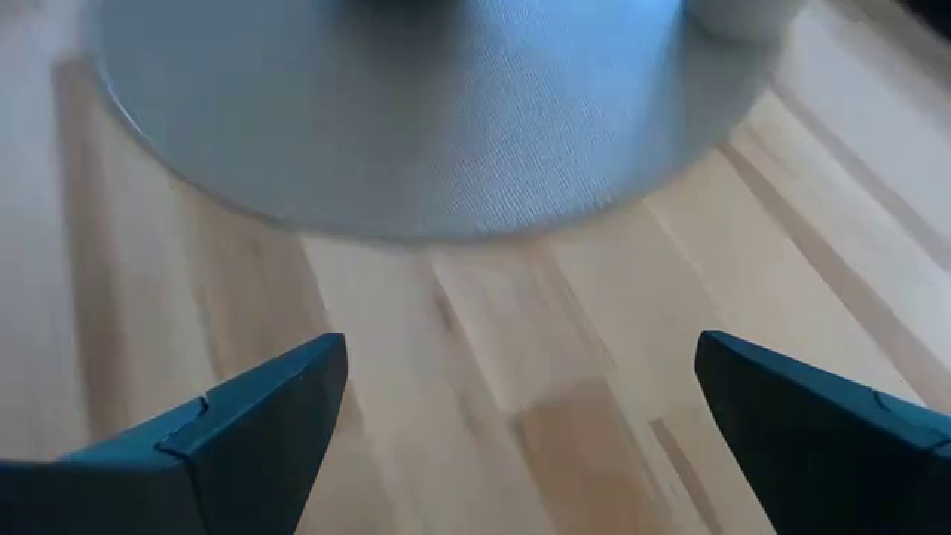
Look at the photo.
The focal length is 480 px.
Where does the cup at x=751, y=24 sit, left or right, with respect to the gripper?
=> Right.
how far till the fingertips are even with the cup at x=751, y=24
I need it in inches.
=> Approximately 6 inches.
